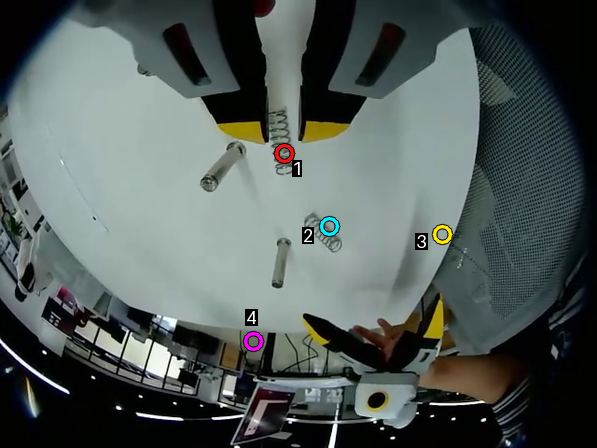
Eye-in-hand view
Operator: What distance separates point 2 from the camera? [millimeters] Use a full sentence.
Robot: Point 2 lies at roughly 206 mm from the camera.
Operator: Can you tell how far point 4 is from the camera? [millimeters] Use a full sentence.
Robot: From the look of it, point 4 is 3531 mm from the camera.
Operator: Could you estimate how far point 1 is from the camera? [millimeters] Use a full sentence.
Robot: Point 1 has a depth from the camera of 153 mm.
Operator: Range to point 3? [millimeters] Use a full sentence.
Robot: The camera depth at point 3 is 196 mm.
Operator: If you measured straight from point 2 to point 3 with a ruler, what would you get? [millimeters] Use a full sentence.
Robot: The real-world distance between point 2 and point 3 is approximately 152 mm.
